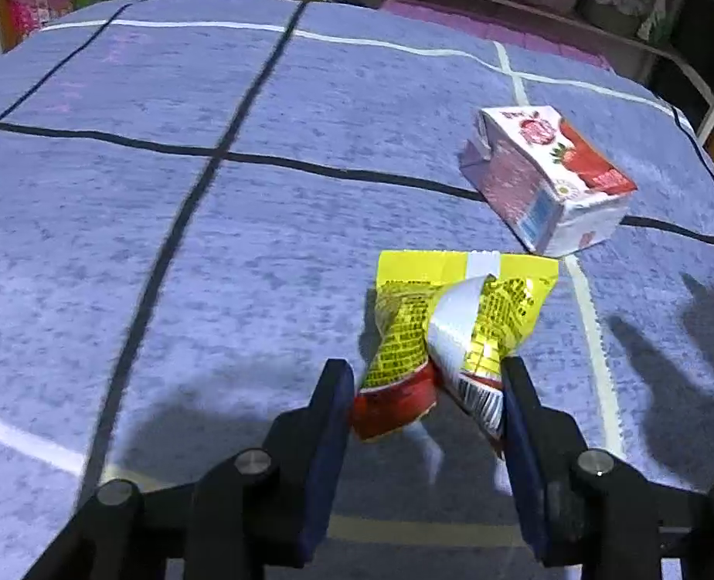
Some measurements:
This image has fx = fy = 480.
Question: Between the crumpled yellow snack wrapper at 450,327 and the blue checked tablecloth at 118,220, what's closest to the camera?
Answer: crumpled yellow snack wrapper

Question: What depth would a depth sensor at the camera report for the carton at 545,180? Measure in cm. Just the number.
Answer: 18.5

Question: Could you check if the bench at 41,220 is closer to the camera than 10 centimetres?
Answer: nope

Question: Which is nearer to us in this shot, the surface at 453,260 or the surface at 574,87?
Answer: surface at 453,260

